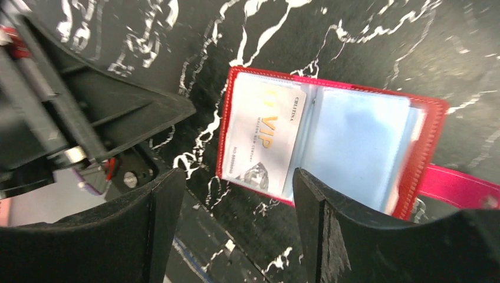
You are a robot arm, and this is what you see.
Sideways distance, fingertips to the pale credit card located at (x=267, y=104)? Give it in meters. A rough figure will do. 0.02 meters to the right
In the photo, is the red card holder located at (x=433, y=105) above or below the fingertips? above
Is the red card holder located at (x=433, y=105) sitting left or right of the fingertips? right
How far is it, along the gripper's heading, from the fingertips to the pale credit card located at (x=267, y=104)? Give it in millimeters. roughly 71 millimeters
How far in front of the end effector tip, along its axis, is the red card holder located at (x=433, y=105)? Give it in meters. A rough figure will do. roughly 0.03 meters
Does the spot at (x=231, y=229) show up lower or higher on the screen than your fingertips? lower
